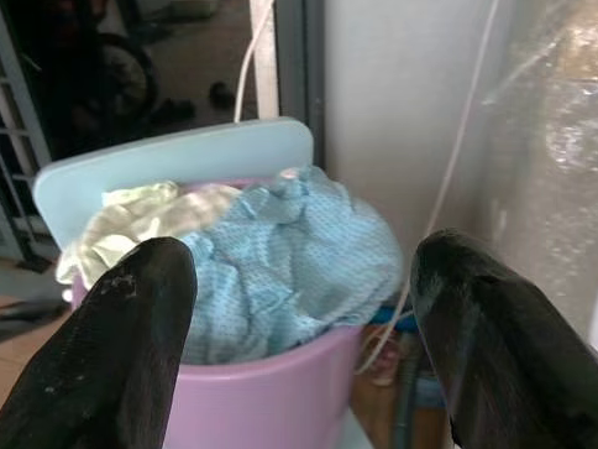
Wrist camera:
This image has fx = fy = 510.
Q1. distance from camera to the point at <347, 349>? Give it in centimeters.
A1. 45.4 centimeters

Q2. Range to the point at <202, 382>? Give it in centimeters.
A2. 38.8 centimeters

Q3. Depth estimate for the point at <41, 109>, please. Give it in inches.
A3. 45.1 inches

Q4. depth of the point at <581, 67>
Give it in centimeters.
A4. 34.2 centimeters

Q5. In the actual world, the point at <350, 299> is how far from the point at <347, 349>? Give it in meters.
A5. 0.045 meters

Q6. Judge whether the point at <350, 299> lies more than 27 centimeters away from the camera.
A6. yes

